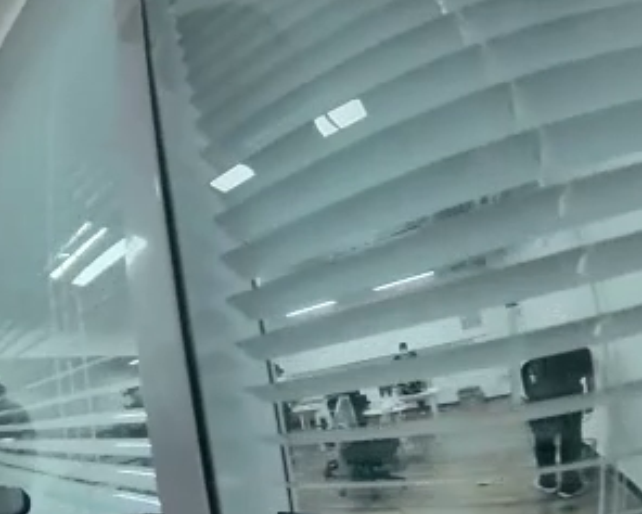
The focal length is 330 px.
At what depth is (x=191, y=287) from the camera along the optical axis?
14.8 cm

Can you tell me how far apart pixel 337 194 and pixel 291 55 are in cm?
8.4

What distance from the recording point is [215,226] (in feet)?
0.53

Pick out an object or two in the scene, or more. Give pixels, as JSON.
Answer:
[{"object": "white vertical glass-edge strip", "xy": [172, 348]}]

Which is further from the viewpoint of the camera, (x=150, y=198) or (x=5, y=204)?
(x=5, y=204)

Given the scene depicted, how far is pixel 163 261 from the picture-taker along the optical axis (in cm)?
15.0

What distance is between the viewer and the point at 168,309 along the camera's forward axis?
0.14m

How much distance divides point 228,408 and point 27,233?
34.4cm

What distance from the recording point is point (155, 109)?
0.19 m

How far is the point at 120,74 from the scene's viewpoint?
0.20 m

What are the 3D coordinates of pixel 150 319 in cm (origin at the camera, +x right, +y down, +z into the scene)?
(-8.0, 2.7, 14.0)

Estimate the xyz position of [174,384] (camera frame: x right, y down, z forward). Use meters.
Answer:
(-0.065, 0.056, 0.129)

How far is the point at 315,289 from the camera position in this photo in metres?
0.14

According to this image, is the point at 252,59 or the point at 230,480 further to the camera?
the point at 252,59

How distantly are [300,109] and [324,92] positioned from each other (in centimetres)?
1.4

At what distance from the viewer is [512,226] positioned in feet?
0.38

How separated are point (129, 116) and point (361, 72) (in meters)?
0.14

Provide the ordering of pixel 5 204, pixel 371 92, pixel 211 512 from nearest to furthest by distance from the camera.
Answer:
pixel 211 512 < pixel 371 92 < pixel 5 204
